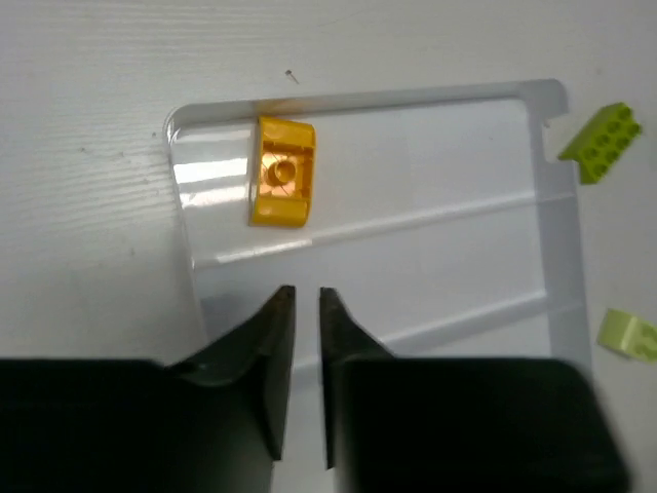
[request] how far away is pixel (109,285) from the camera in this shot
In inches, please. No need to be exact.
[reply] 9 in
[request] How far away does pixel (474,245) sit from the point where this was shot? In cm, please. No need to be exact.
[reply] 30 cm
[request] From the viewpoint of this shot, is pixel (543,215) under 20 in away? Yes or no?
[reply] yes
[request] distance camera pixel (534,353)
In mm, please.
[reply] 320 mm
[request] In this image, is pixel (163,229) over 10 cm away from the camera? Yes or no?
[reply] yes
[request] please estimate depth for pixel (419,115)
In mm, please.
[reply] 274 mm
